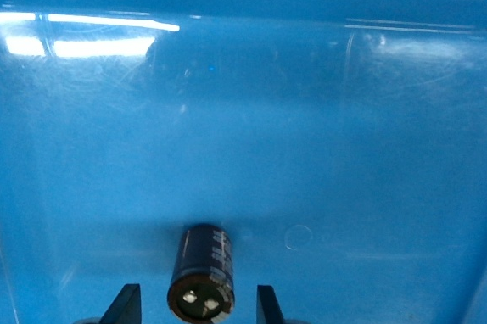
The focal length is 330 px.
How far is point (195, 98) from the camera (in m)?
0.16
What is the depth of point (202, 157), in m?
0.17
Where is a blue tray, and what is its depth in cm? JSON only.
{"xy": [72, 150], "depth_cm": 16.6}
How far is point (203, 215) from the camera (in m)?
0.18
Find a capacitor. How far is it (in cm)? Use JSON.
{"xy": [201, 275], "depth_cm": 14.2}
